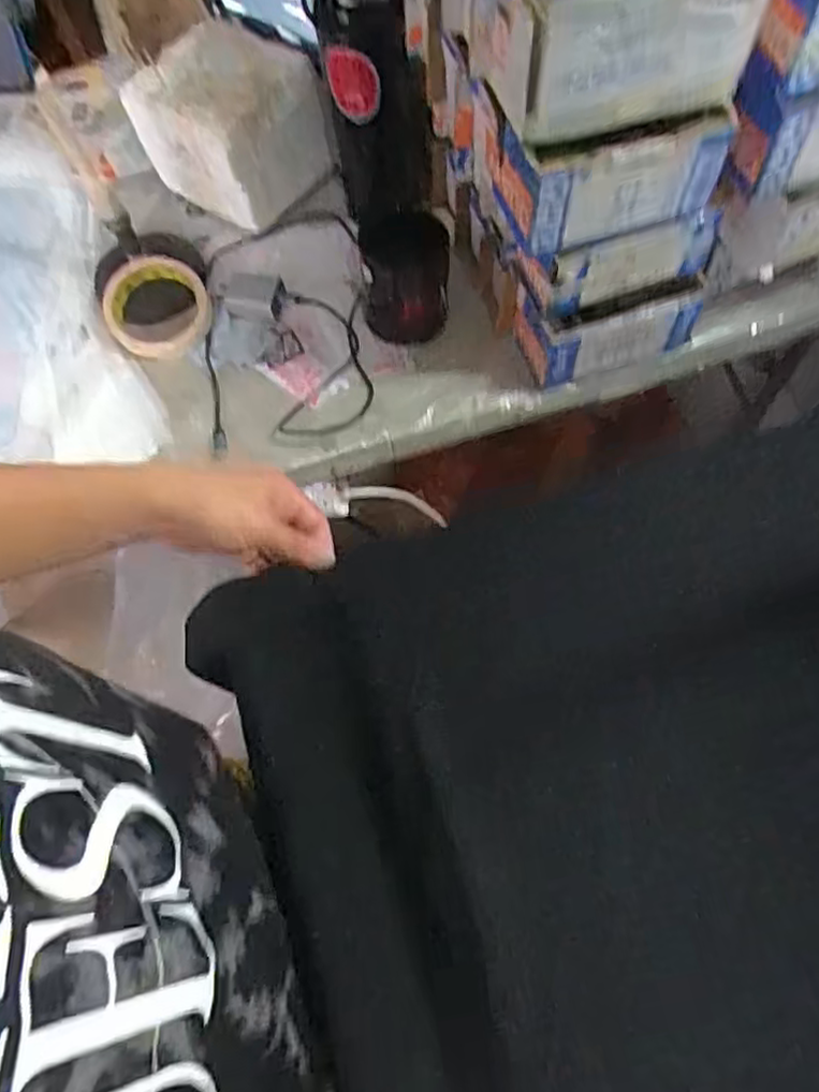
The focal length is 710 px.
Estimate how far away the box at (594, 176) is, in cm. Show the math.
Edge pixels: (485, 156), (729, 148)
True size ≈ 17.2 cm
Size in the image = sqrt((729 - 485)^2 + (156 - 148)^2) = 244 px
Distance = focal length * true size / size in the image = 710 * 17.2 / 244 = 50.0 cm
